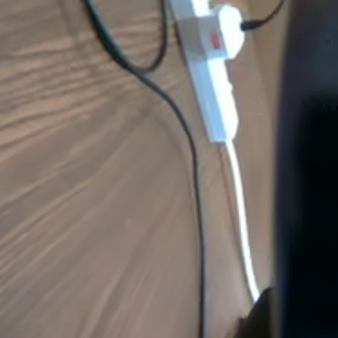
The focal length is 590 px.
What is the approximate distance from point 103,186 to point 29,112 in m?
0.090

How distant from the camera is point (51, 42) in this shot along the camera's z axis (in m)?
0.377

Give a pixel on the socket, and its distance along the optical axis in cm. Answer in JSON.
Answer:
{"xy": [205, 54], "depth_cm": 60.0}

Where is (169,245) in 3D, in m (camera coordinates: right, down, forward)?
(0.003, 0.065, 0.523)

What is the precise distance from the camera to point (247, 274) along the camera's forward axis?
29.65 inches

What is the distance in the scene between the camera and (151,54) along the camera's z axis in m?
0.531

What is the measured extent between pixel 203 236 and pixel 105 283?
0.703ft

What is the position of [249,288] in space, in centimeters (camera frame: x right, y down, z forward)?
(10.3, 15.1, 75.2)

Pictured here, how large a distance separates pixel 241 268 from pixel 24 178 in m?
0.444

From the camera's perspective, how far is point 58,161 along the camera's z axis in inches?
14.73

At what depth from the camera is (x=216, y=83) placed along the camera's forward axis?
0.636 metres

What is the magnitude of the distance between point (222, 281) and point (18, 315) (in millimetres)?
352

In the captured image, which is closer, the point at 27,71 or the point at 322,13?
the point at 322,13

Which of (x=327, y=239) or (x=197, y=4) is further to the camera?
(x=197, y=4)

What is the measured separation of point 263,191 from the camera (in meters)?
0.900

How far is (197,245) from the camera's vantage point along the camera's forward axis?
1.929 ft

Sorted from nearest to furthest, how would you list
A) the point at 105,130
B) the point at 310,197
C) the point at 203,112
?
the point at 310,197, the point at 105,130, the point at 203,112

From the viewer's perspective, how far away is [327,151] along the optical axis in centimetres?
4.4
